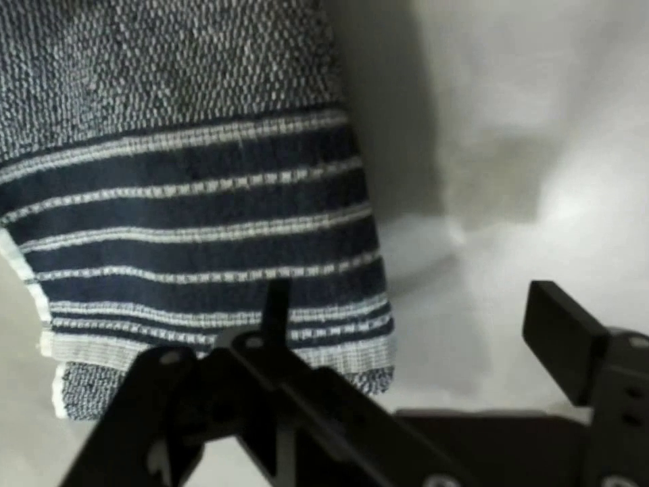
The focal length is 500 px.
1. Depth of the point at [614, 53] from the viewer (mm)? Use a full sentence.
In this image, the depth of the point at [614, 53] is roughly 201 mm.
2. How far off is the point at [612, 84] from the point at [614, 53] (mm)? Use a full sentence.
The point at [614, 53] and the point at [612, 84] are 12 mm apart.
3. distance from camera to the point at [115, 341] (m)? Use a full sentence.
In camera coordinates, the point at [115, 341] has a depth of 0.247 m.
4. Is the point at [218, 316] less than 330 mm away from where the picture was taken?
yes
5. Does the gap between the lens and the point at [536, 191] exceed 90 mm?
yes
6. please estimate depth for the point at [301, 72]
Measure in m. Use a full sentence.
Looking through the camera, the point at [301, 72] is about 0.190 m away.
